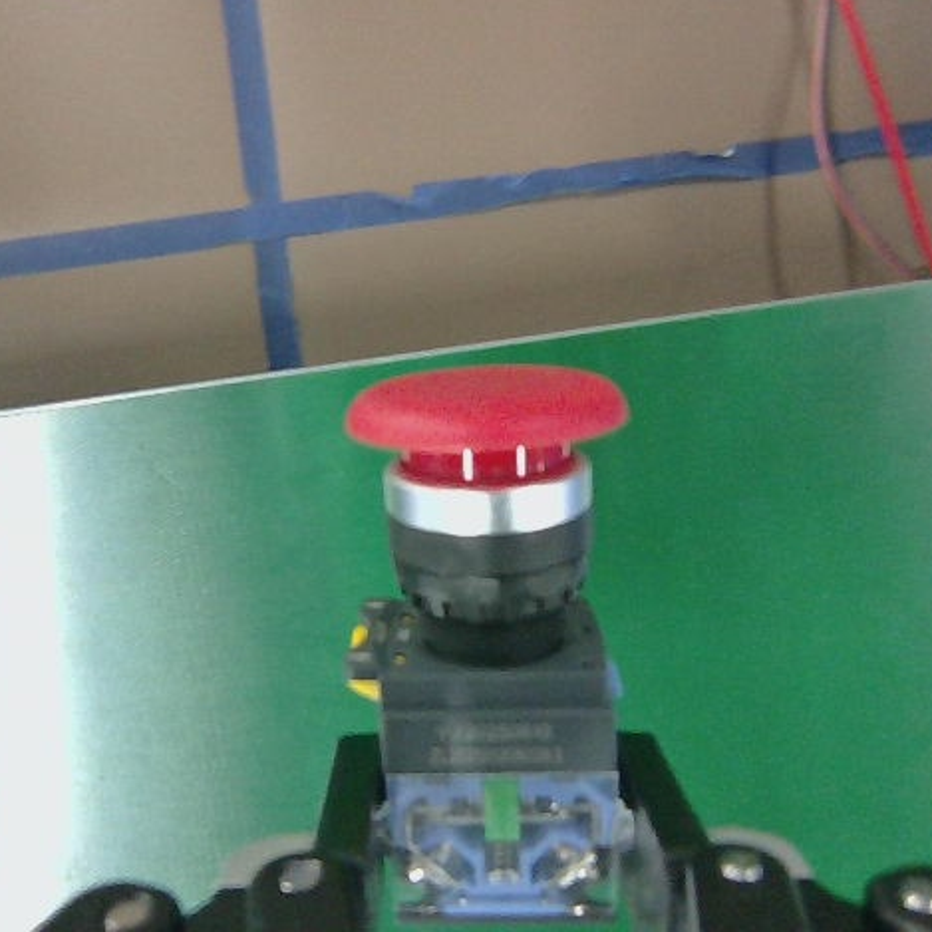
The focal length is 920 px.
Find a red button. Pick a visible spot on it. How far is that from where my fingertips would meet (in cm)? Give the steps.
Where the fingertips would meet: at (493, 787), depth ≈ 16.0 cm
Red button: at (475, 424), depth ≈ 13.1 cm
Ahead = object depth - fingertip depth = 13.1 - 16.0 = -2.9 cm
Right of the fingertips ≈ -0.5 cm
Down from the fingertips ≈ -6.2 cm
Total distance = √(ahead² + right² + down²) = √((-2.9)² + (-0.5)² + (-6.2)²) = 6.9 cm
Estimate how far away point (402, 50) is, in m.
0.26
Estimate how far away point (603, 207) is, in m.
0.26
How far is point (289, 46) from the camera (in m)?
0.26
